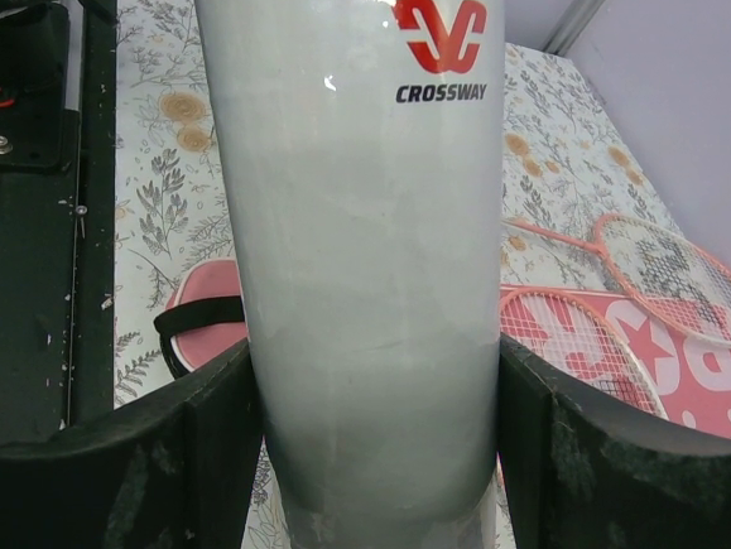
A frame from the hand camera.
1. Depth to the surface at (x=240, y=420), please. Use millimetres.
About 114 mm.
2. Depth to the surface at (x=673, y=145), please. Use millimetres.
About 699 mm.
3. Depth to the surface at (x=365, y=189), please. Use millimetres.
About 85 mm.
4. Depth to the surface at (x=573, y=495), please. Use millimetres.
About 78 mm.
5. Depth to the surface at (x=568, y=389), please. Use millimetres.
About 94 mm.
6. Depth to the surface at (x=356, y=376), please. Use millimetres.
About 96 mm.
